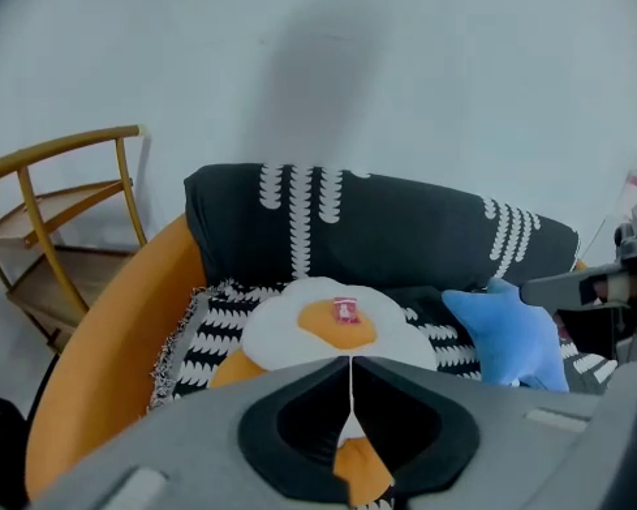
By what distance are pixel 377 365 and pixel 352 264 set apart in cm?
39.3

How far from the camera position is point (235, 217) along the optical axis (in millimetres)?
434

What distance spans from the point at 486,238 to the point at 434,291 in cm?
22.5

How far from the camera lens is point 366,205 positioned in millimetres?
426

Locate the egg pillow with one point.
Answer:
(336, 329)

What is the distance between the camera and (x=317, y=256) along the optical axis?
47.1 centimetres

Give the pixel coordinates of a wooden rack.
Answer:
(74,273)

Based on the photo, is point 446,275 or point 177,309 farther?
point 446,275

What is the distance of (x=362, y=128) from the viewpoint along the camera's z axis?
0.40 m

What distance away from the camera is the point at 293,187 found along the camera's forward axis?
41.7 centimetres

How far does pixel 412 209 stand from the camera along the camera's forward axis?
0.43 metres

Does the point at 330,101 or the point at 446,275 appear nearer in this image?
the point at 330,101

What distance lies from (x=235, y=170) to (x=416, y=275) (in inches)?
20.43

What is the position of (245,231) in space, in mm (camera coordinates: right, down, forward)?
(-167, -54, 446)

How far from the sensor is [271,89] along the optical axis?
0.36 meters

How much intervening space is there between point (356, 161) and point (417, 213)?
191mm

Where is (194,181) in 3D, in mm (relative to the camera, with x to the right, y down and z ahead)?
(-285, -166, 414)

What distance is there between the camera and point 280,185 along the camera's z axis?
41.7cm
